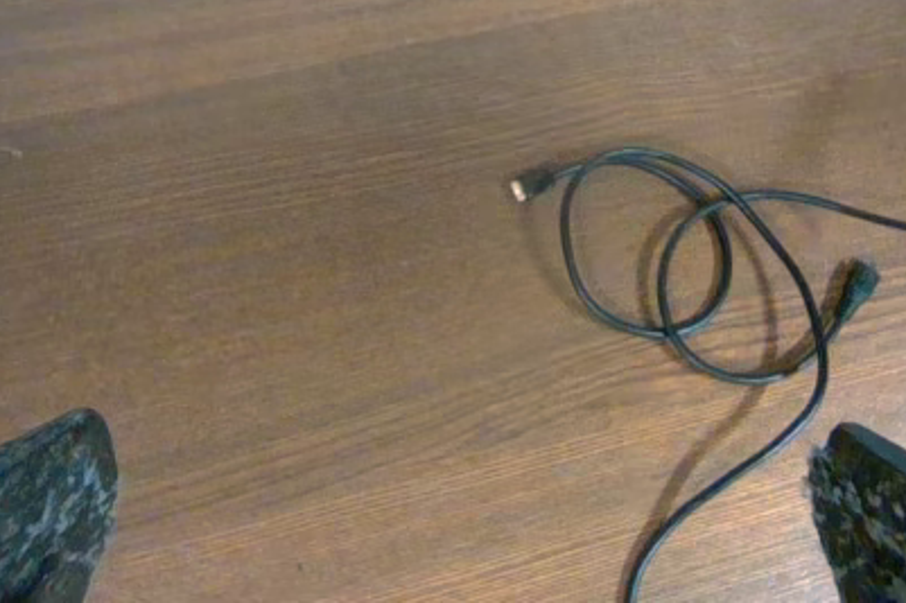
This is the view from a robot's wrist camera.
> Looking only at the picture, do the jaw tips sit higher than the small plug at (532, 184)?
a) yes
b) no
b
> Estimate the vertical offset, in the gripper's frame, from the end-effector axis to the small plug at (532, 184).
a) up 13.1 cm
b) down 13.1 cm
b
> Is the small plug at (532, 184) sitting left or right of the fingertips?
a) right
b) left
a
